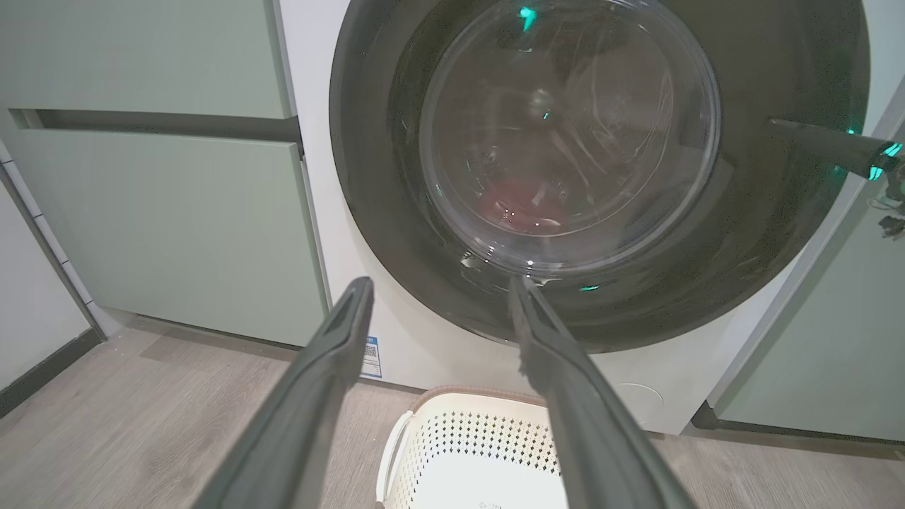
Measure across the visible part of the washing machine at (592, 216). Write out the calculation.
True span ≈ 56.5 cm
Endpoints: (314, 216), (824, 216)
Apparent span = 824 − 314 = 510 px
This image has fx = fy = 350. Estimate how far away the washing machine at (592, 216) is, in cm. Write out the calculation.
Distance = focal length × true span / apparent span = 350 × 56.5 / 510 = 38.8 cm
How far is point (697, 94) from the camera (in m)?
0.32
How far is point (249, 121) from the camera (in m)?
0.44
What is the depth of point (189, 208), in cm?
53.7
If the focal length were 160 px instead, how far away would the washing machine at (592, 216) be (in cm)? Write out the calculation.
Distance = focal length × true span / apparent span = 160 × 56.5 / 510 = 17.7 cm
